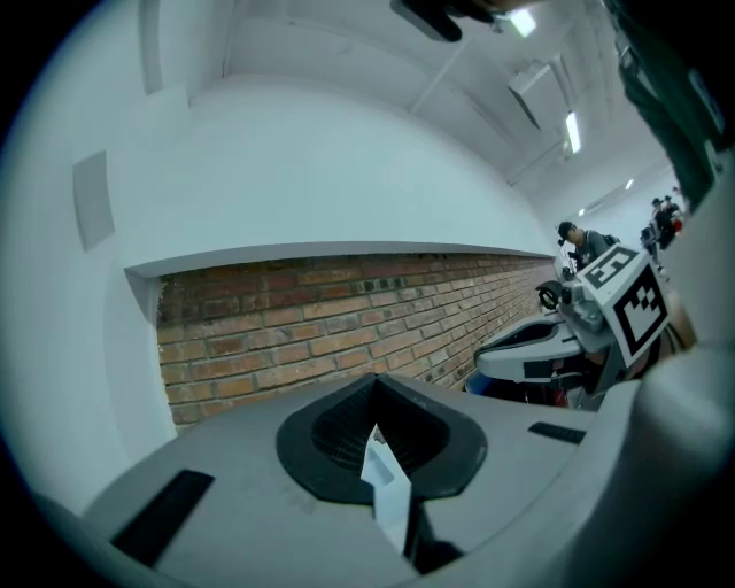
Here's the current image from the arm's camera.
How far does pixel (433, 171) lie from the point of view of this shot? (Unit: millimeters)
896 mm.
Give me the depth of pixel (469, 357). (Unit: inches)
29.6 in.
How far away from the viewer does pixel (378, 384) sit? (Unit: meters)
0.096 m.
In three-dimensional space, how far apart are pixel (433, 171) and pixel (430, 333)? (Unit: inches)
37.2 in.
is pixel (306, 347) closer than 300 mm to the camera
No.
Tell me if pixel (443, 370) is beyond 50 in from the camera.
No.
